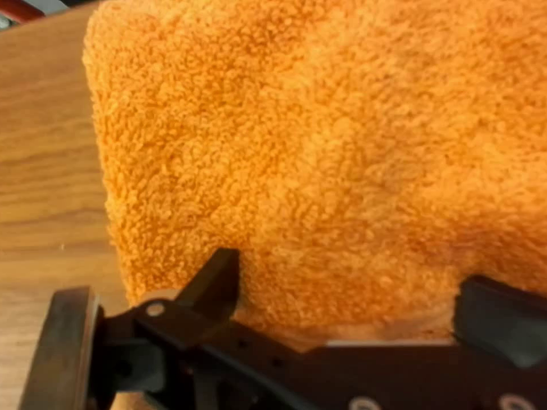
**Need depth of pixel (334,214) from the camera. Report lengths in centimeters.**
I'd say 14.6cm.

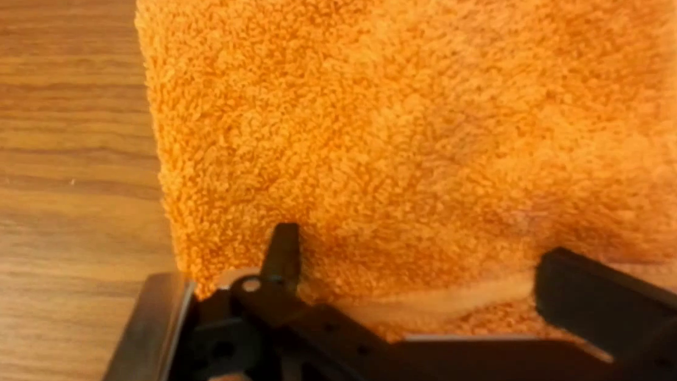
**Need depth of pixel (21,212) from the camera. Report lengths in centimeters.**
I'd say 21.7cm.

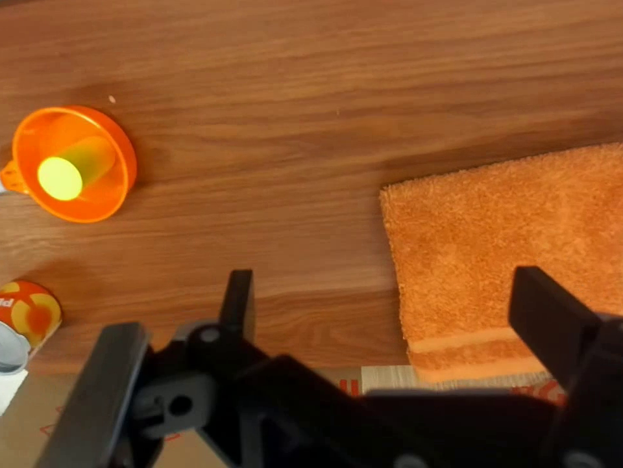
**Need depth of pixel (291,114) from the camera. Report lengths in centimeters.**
I'd say 35.9cm.

